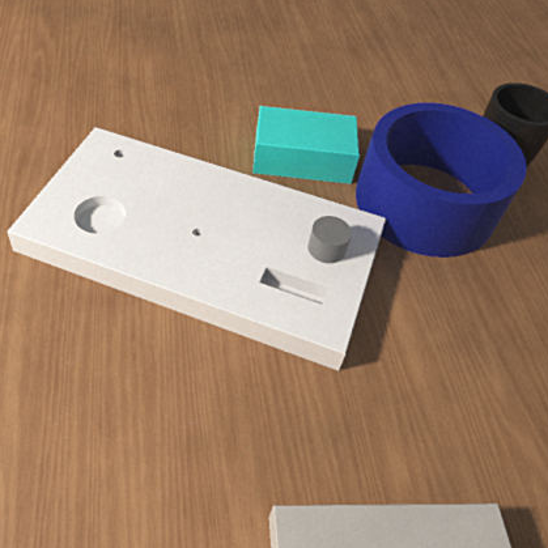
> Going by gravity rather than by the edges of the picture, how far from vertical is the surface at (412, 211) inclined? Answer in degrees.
0
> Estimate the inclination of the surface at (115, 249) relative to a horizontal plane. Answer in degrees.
0
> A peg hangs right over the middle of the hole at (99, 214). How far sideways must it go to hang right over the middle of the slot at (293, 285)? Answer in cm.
12.2
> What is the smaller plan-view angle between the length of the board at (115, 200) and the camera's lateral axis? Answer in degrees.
18
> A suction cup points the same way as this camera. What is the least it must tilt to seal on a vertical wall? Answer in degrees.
52
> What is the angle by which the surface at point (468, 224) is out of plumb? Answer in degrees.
0
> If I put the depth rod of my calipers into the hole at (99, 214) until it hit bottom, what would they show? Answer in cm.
0.8
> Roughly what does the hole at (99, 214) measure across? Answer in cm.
3.0
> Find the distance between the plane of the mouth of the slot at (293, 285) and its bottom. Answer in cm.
1.1
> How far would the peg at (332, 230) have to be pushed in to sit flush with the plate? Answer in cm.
1.6
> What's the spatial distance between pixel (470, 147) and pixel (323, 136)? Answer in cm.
9.7
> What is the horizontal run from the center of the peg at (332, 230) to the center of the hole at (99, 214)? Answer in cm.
13.5
